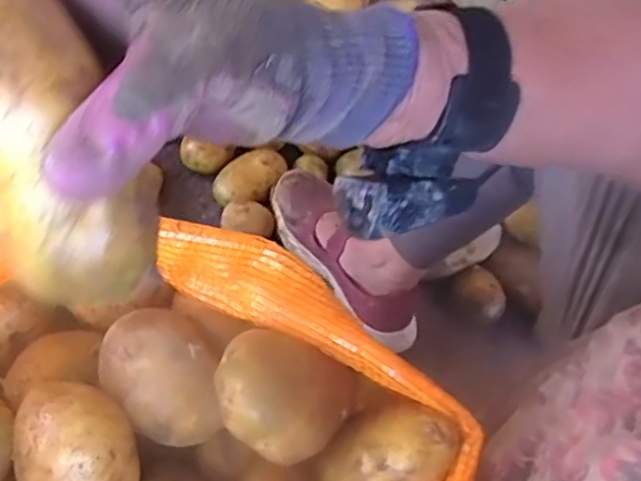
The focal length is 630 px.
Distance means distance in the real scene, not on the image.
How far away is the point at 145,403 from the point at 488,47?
229 mm

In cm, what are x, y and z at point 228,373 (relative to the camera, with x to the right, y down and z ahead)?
(-4.4, 6.3, 29.5)

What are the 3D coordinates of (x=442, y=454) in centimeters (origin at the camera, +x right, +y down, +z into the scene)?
(5.8, 10.5, 31.6)

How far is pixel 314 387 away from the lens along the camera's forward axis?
31.0 cm

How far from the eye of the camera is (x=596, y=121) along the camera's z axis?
0.999ft

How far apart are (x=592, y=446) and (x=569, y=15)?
0.183m

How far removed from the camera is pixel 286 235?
795 mm

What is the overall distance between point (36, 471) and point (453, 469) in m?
0.201

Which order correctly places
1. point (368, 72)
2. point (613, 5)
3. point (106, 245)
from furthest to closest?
point (613, 5)
point (368, 72)
point (106, 245)

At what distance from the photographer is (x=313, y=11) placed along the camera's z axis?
236 mm

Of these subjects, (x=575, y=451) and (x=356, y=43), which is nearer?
(x=356, y=43)

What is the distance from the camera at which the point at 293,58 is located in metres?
0.224

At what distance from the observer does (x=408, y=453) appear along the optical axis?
31.3 centimetres

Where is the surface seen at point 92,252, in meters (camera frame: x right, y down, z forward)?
(-0.074, 0.004, 0.197)

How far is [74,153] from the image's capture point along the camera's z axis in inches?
6.73

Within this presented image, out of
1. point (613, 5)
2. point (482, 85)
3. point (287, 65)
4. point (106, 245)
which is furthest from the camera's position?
point (613, 5)

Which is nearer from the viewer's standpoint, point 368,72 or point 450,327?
point 368,72

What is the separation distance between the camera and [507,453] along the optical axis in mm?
345

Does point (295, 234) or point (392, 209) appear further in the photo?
point (295, 234)

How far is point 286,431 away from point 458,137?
0.152 metres

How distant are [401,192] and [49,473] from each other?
0.209m

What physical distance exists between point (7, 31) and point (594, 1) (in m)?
0.253

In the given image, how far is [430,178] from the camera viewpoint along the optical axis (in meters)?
0.311
